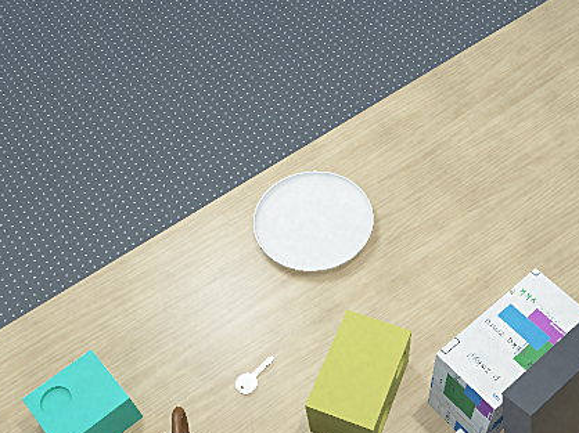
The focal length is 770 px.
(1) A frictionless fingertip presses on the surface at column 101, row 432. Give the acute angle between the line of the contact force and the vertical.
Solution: 90 degrees
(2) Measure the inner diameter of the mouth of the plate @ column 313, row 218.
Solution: 140 millimetres
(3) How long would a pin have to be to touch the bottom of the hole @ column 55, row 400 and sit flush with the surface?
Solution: 6 millimetres
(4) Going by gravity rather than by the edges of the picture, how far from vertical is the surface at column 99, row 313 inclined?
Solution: 90 degrees
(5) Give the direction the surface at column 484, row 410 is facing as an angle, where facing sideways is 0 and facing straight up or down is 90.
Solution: 1 degree
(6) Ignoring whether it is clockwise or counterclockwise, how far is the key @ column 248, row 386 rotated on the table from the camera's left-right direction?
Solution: 46 degrees
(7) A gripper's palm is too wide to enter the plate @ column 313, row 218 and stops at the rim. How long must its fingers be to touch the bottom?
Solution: 12 millimetres
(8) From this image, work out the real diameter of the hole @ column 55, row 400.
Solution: 32 millimetres
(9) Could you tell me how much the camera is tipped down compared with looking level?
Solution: 55 degrees
